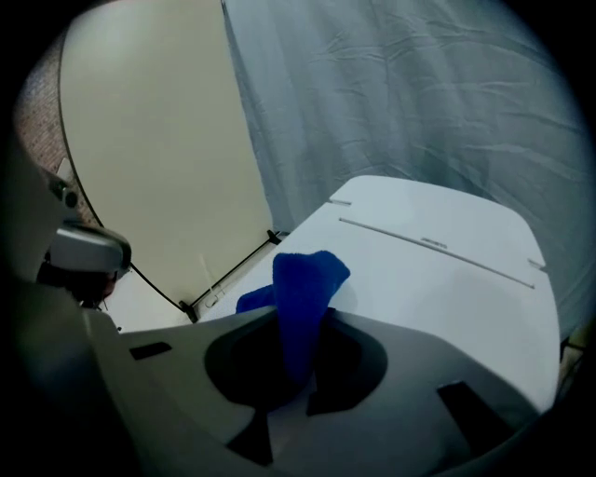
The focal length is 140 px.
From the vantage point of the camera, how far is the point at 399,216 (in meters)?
0.181

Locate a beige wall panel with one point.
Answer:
(159, 159)

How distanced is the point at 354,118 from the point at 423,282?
0.441 meters

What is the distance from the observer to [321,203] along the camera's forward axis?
608 millimetres

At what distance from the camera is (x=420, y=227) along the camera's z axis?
15.5 cm

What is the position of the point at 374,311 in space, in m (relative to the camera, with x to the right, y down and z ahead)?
(0.067, 0.066, 0.108)

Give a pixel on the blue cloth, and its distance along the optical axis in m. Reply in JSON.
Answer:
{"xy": [304, 276], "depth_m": 0.084}

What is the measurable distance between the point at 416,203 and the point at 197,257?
0.889 metres

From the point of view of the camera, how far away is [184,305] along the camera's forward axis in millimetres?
599

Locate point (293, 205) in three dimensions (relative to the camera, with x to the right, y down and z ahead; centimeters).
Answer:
(-3.1, -17.7, 77.3)

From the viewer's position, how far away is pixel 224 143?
60.0 cm

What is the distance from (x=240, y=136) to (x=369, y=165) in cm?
68.6

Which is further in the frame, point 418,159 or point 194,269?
point 194,269

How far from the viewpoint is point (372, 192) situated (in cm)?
24.6

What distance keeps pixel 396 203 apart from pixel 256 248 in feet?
2.899

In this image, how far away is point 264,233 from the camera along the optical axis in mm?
964

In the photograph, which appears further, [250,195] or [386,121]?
[250,195]

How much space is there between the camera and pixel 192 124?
0.450 m

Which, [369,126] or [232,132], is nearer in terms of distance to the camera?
[369,126]
